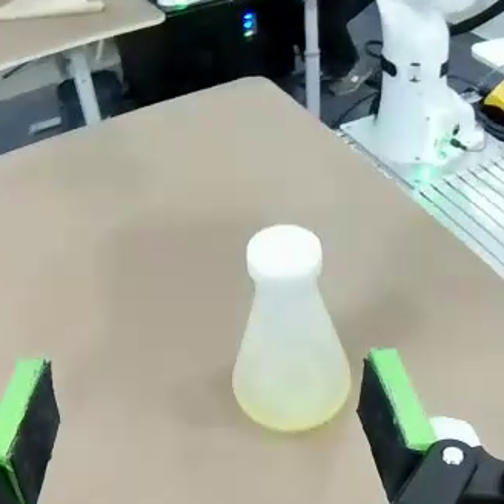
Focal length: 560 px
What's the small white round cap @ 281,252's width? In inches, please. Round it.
around 2 in
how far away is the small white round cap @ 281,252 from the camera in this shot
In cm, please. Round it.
around 37 cm
